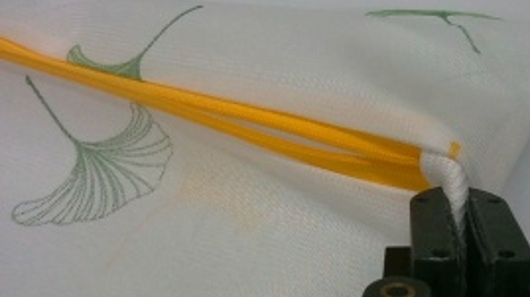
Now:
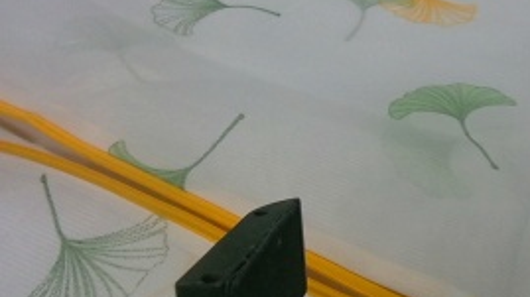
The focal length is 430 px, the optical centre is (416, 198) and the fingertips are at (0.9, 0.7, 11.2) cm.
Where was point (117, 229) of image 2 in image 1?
[121, 128]
